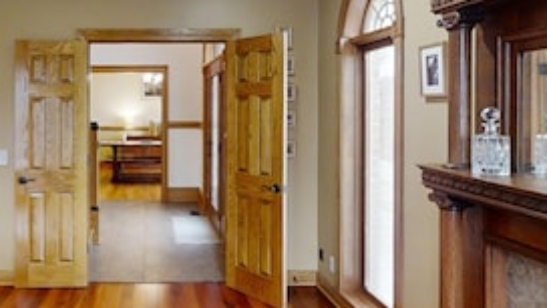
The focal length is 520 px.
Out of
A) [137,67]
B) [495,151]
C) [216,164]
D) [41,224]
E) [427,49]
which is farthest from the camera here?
[137,67]

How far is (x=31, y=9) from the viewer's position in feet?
13.5

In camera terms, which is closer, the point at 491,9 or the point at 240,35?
the point at 491,9

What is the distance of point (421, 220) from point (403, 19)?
3.59 feet

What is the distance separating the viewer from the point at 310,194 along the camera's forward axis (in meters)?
4.69

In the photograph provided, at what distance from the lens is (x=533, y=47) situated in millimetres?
2012

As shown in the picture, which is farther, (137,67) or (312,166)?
(137,67)

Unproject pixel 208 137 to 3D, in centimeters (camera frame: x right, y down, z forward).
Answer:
(-100, -23, 757)

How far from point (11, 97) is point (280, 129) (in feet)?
7.45

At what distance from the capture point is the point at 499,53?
211cm

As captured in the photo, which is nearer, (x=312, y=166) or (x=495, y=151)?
(x=495, y=151)

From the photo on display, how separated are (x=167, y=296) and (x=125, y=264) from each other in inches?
40.3

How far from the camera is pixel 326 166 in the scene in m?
4.47

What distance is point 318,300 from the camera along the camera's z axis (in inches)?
170

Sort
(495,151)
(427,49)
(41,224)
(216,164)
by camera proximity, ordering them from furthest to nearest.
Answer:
(216,164) > (41,224) > (427,49) > (495,151)

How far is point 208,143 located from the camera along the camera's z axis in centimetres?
761

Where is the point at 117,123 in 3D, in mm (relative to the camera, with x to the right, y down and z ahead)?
(-3713, -708, 11854)

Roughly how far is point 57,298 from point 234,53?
2.46 m

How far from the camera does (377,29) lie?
3.77m

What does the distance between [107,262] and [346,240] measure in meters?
2.33

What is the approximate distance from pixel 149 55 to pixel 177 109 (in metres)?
1.04

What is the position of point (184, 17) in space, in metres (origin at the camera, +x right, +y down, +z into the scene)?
(-0.79, -1.17, 4.41)

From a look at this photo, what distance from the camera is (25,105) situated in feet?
13.2
